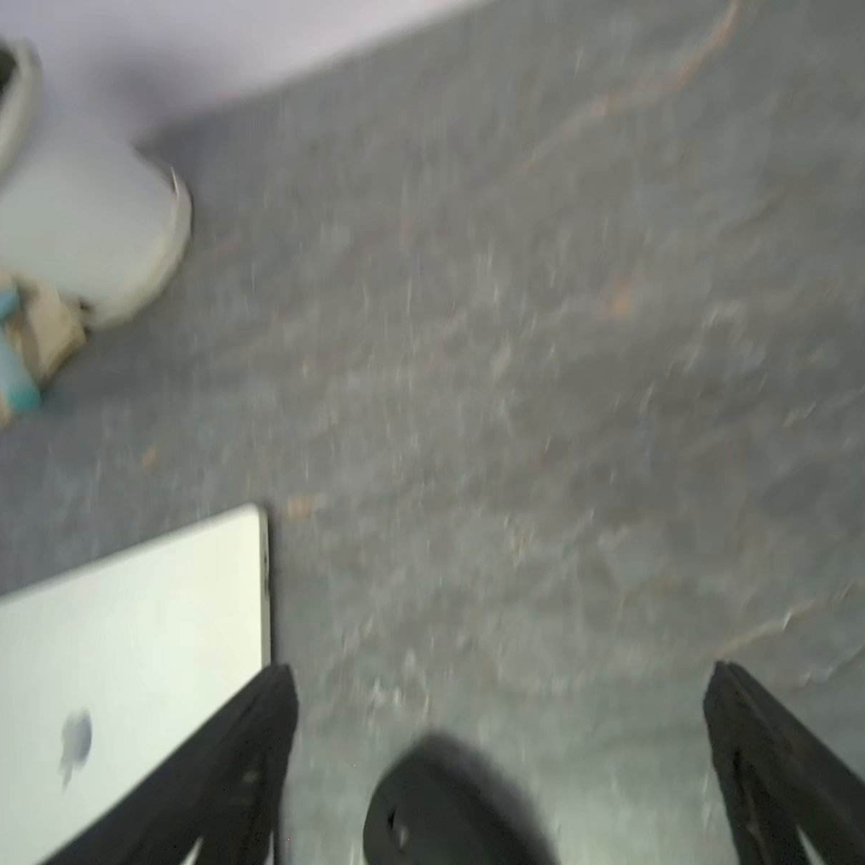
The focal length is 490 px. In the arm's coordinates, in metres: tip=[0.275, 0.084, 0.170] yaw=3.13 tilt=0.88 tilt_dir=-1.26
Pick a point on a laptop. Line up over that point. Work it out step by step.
Laptop: pixel (101, 662)
Going straight down, the gripper lands at: (615, 650)
Gap right in the image ≈ -0.355 m
Gap up in the image ≈ -0.018 m
Image right, in the arm's axes = (cos(yaw), sin(yaw)) = (cos(3.13), sin(3.13)) = (-1.000, 0.012)
Image up, in the arm's axes = (-sin(yaw), cos(yaw)) = (-0.012, -1.000)
Move = gap right × image right + gap up × image up = -0.355 × (-1.000, 0.012) + (-0.018) × (-0.012, -1.000) = (0.355, 0.014) m
Goal = tip + move = (0.275, 0.084) + (0.355, 0.014) = (0.630, 0.098) m
Distance to move = √(0.355² + 0.014²) = 0.355 m
Already lined up (within 0.02 m)? 0.355 ≥ 0.02, so no
